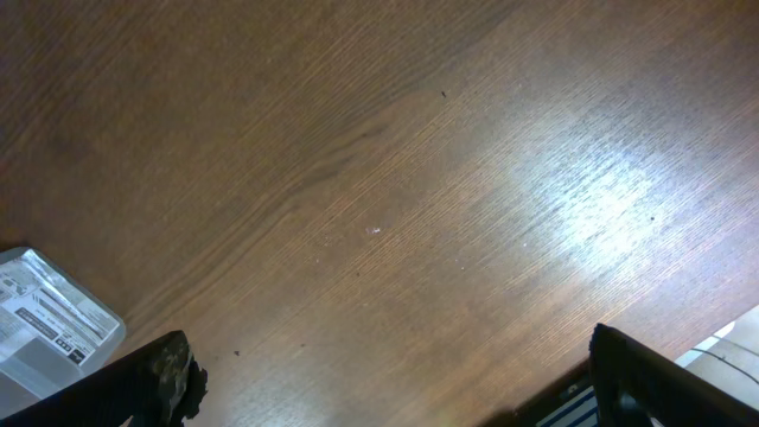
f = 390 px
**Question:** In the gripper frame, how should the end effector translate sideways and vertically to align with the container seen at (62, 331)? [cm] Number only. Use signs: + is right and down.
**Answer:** [-23.1, 12.4]

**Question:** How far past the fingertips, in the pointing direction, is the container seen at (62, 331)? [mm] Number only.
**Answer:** 144

